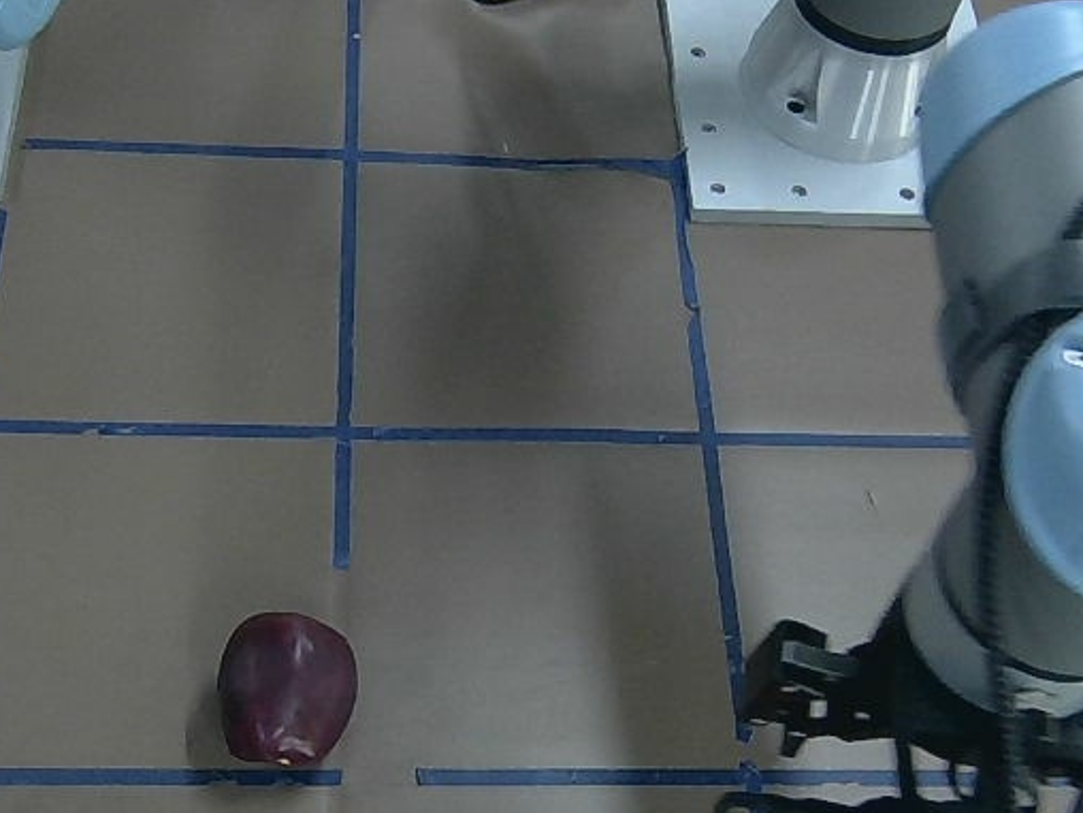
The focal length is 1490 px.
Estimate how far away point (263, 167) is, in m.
1.087
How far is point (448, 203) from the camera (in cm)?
107.6
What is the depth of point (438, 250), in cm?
105.0
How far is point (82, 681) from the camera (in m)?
0.873
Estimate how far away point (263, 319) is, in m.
1.011
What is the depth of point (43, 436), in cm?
95.9
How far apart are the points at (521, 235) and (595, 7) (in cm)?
23.7
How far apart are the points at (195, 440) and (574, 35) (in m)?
0.464
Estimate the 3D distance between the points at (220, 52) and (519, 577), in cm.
50.7
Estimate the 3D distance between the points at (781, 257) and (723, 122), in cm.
12.1
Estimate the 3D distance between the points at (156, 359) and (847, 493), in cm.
46.4
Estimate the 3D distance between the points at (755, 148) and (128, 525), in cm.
53.7
